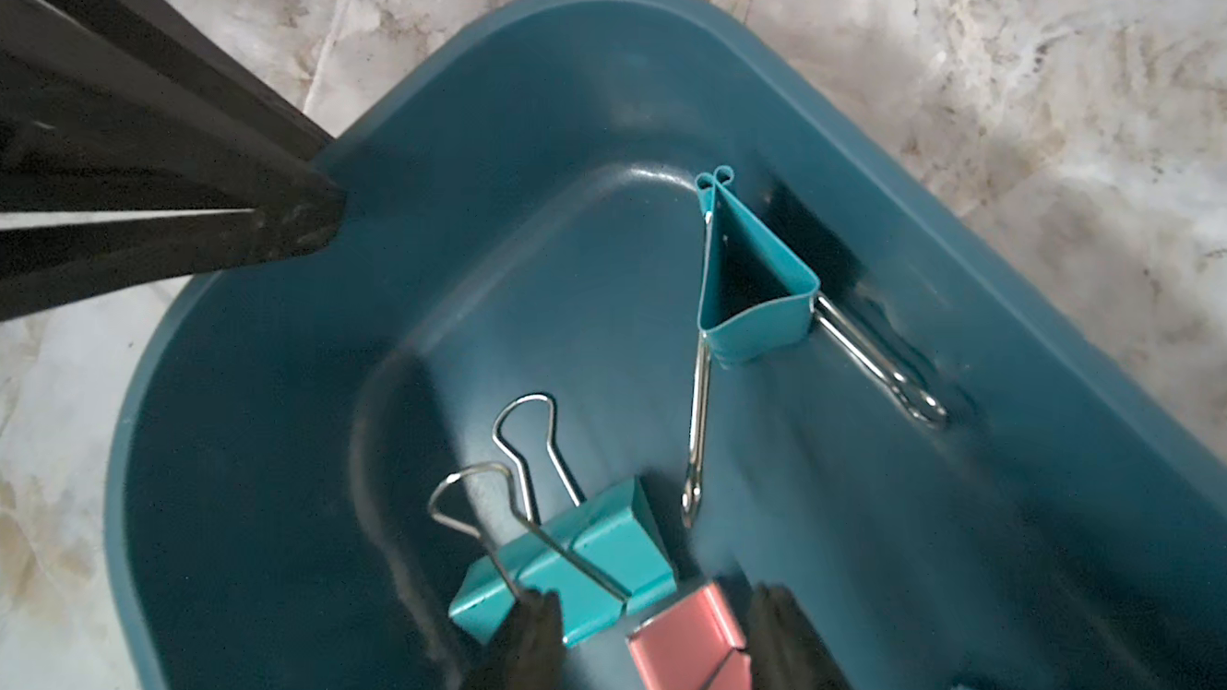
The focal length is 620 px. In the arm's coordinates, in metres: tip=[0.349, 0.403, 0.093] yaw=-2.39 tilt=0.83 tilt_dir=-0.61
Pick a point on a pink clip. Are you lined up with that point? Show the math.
Pink clip: pixel (695, 672)
Where the gripper would land, going straight down: (717, 573)
Error right in the image ≈ -0.004 m
Error up in the image ≈ -0.017 m
Image right, in the arm's axes = (cos(yaw), sin(yaw)) = (cos(-2.39), sin(-2.39)) = (-0.731, -0.683)
Image up, in the arm's axes = (-sin(yaw), cos(yaw)) = (0.683, -0.731)
Move = error right × image right + error up × image up = -0.004 × (-0.731, -0.683) + (-0.017) × (0.683, -0.731) = (-0.009, 0.015) m
Goal = tip + move = (0.349, 0.403) + (-0.009, 0.015) = (0.340, 0.418) m
Length of the move = √((-0.009)² + 0.015²) = 0.017 m
Lined up (within 0.02 m)? 0.017 < 0.02, so yes
